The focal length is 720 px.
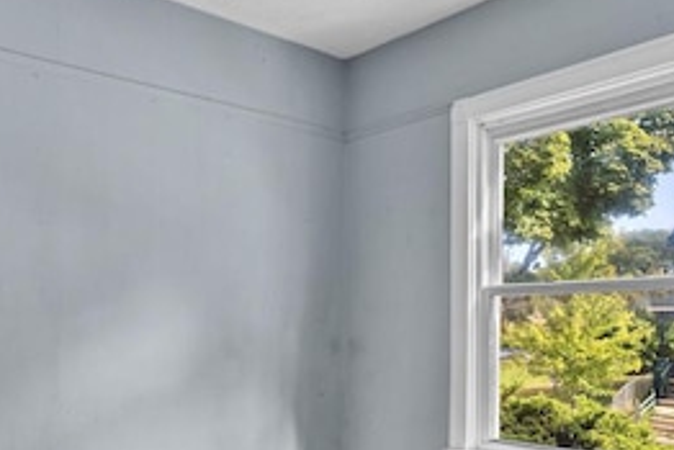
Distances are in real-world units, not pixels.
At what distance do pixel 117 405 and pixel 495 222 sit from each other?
6.09ft

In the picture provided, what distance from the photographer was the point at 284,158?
3702 millimetres

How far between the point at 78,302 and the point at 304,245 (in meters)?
1.26

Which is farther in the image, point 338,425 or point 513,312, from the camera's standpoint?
point 338,425

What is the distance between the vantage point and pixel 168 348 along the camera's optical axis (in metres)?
3.13

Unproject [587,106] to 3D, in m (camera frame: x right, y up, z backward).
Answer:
(1.01, 0.47, -3.02)

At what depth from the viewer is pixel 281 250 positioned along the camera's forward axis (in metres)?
3.64

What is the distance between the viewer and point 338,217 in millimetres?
3920

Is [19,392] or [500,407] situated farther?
[500,407]

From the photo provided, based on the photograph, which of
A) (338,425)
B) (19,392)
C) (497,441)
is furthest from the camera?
(338,425)

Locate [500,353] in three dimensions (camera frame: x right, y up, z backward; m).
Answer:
(0.73, -0.59, -3.23)

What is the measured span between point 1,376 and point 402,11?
236 centimetres

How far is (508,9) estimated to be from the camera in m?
3.27

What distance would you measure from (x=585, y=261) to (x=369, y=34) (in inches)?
62.0

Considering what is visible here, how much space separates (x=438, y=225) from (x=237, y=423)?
1343 millimetres

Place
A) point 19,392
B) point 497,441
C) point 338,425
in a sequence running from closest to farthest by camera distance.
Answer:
point 19,392
point 497,441
point 338,425

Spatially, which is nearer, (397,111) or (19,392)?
(19,392)

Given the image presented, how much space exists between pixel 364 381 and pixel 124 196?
1.55m

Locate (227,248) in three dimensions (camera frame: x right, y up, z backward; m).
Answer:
(-0.53, -0.12, -3.41)

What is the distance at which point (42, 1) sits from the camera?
290cm

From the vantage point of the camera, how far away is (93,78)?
119 inches

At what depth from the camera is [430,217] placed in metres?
3.49

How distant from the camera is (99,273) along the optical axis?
116 inches
